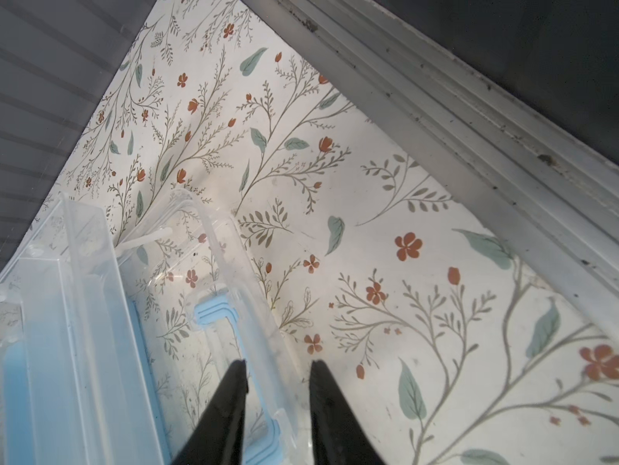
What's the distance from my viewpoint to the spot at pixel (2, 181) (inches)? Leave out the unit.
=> 14.9
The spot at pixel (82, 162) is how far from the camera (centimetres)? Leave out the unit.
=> 35.9
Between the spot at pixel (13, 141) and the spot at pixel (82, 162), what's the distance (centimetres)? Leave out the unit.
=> 12.1
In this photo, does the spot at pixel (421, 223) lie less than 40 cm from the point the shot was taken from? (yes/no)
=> Yes
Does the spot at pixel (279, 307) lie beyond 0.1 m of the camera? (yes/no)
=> Yes
